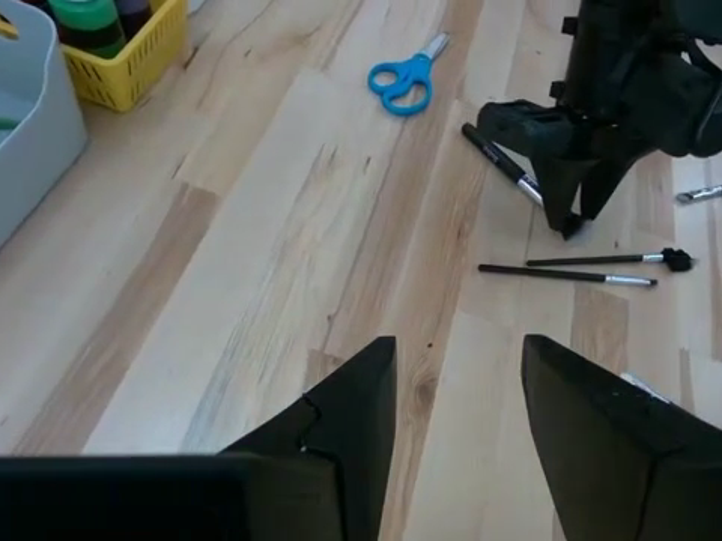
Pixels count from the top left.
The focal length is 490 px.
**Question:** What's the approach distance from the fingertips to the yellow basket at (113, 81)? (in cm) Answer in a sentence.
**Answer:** In the gripper's forward direction, the gap from the tips to the yellow basket at (113, 81) measures 24.1cm.

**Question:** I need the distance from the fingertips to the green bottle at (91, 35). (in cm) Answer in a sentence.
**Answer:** The gap from the gripper tips to the green bottle at (91, 35) is around 33.0cm.

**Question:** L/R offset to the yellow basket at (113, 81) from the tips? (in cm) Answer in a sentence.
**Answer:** To be in line with the yellow basket at (113, 81), the fingertips should slide 21.3cm to the left.

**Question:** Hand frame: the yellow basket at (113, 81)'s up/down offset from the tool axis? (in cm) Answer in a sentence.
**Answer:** To bring the jaws onto the yellow basket at (113, 81) vertically in the wrist view, the gripper should travel 6.7cm up.

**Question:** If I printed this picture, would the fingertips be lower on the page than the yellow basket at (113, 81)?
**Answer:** Yes.

